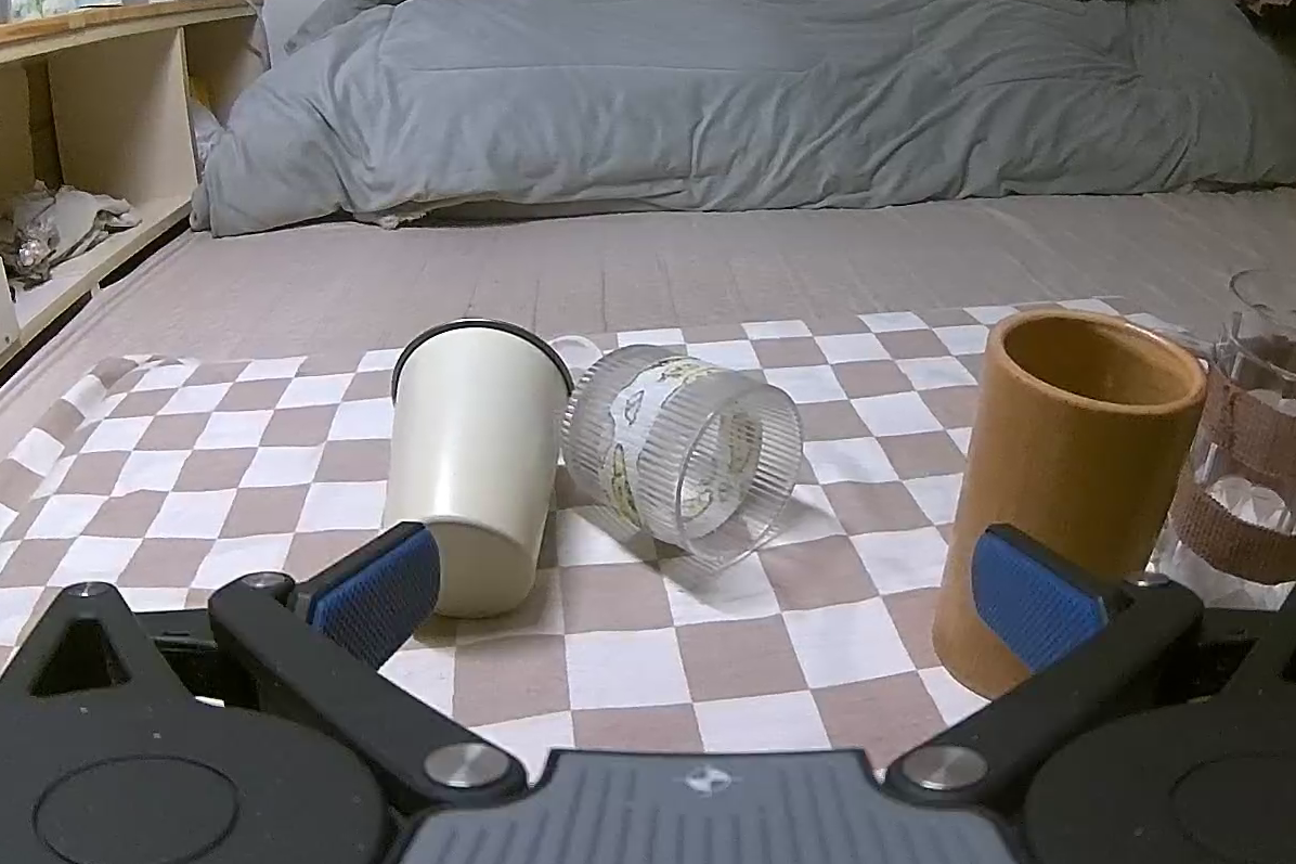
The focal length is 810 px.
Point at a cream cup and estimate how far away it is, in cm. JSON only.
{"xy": [472, 467], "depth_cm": 28.7}
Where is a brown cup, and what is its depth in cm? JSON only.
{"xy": [1066, 494], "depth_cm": 21.2}
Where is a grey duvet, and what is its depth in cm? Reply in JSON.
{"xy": [763, 82], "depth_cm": 107.8}
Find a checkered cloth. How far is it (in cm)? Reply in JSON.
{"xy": [199, 418], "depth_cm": 40.3}
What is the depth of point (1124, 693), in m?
0.07
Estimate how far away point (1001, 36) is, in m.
1.21
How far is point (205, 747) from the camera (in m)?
0.06
